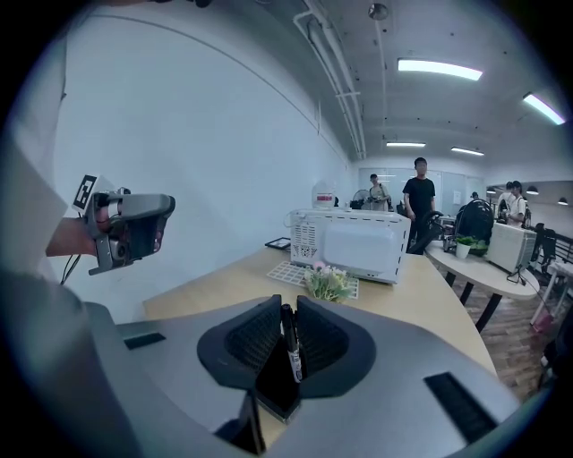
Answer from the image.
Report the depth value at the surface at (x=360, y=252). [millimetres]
437
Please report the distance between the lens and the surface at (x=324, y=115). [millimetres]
2063
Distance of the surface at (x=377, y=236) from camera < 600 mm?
Yes
